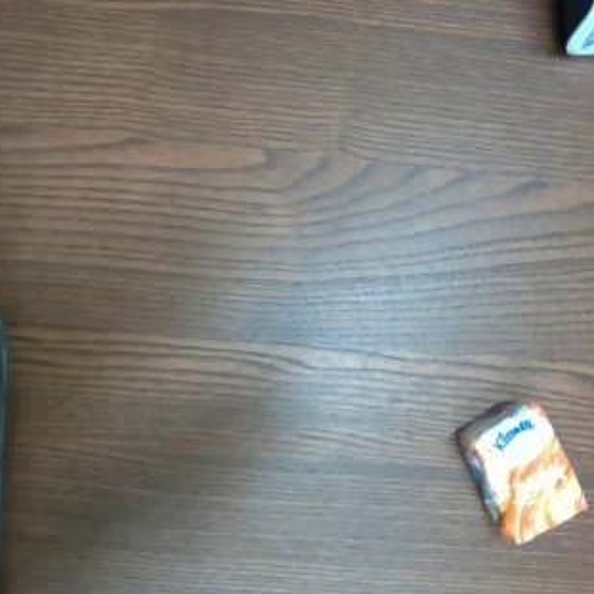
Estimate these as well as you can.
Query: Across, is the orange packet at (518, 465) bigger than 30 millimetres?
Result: Yes
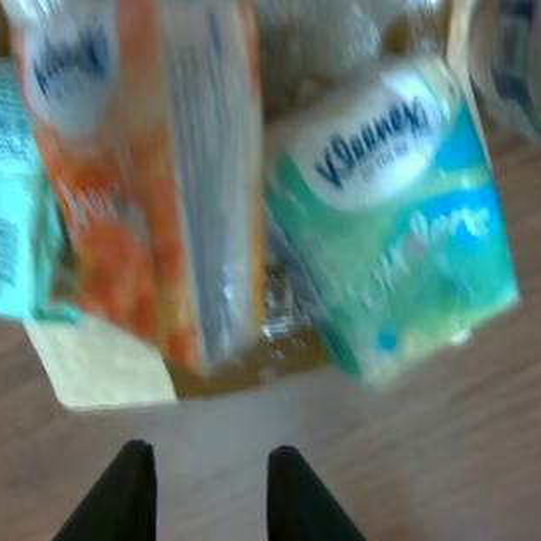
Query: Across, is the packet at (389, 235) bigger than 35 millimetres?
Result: Yes
